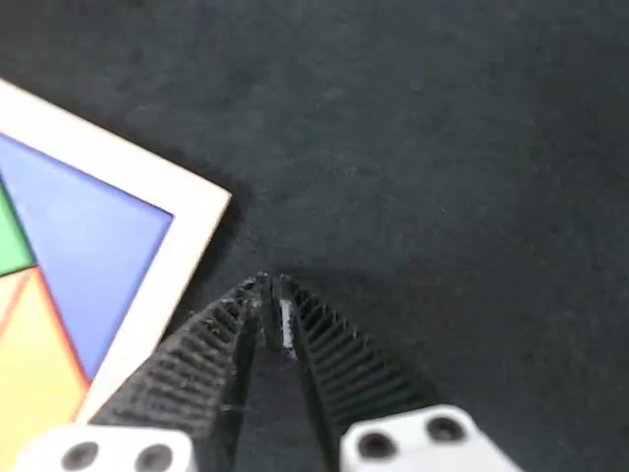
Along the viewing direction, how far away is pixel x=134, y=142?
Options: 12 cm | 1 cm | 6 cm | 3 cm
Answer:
12 cm
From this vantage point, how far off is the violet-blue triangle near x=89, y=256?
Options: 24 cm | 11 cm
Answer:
11 cm
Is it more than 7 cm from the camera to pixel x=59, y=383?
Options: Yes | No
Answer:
Yes
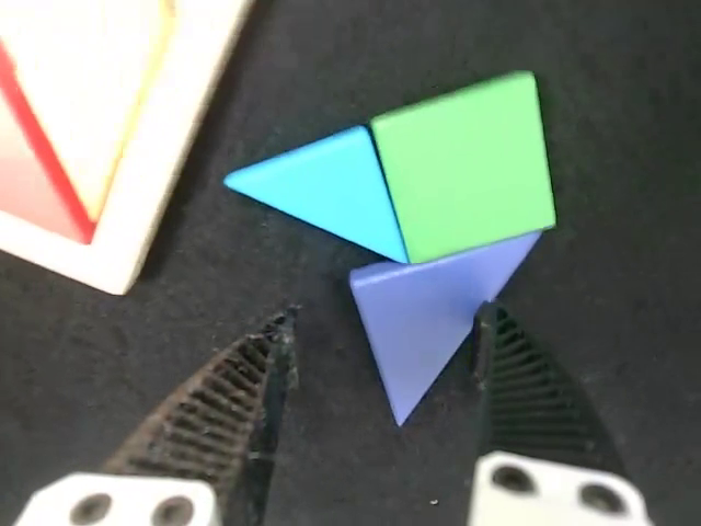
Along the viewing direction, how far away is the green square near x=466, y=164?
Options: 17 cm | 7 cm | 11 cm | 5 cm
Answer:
11 cm
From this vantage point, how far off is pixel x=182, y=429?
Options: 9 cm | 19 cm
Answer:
9 cm
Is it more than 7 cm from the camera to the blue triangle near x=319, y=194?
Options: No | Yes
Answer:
Yes
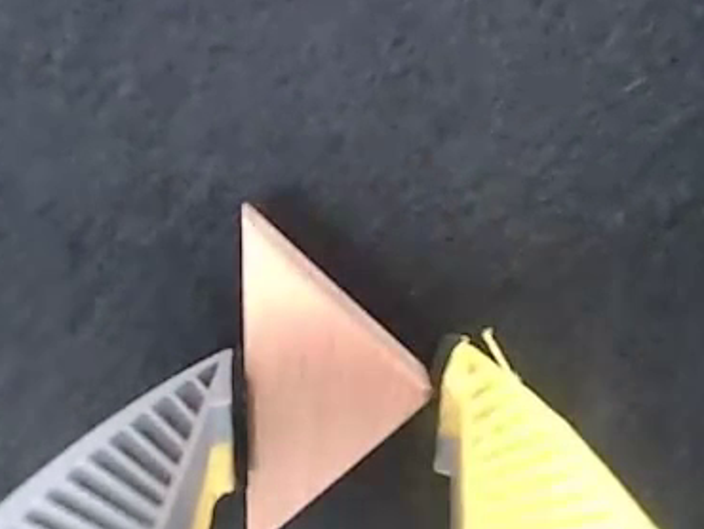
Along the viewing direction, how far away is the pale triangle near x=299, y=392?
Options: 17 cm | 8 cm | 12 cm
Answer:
12 cm
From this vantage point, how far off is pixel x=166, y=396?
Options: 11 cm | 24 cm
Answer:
11 cm
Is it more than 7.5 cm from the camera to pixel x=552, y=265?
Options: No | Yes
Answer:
Yes
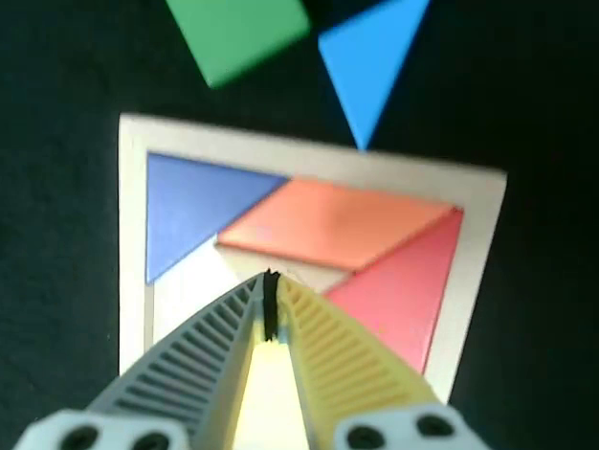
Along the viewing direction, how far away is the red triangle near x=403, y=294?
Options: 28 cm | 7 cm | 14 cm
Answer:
14 cm
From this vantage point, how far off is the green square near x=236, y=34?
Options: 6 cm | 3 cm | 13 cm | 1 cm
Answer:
13 cm
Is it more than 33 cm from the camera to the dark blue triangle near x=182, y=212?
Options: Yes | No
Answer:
No
